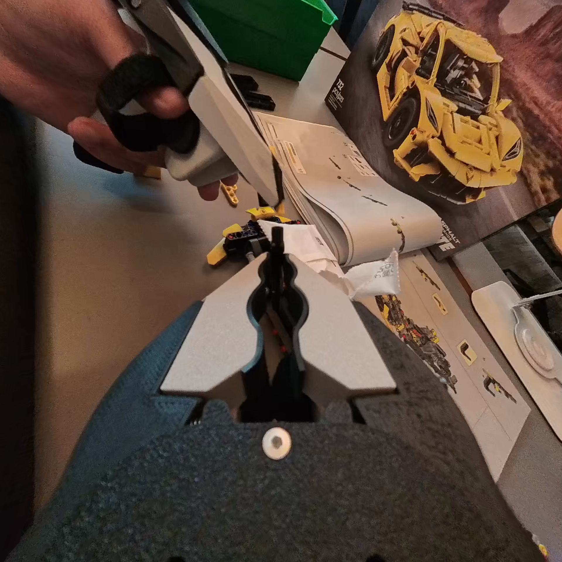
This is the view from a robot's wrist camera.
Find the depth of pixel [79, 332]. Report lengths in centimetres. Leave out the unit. 15.2
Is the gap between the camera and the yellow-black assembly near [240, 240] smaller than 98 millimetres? Nope.
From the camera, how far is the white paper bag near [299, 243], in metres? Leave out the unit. 0.201
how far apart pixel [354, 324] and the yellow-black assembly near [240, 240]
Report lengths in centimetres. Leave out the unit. 15.0
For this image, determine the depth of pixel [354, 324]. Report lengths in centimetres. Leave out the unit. 8.4
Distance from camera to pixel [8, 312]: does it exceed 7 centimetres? Yep.
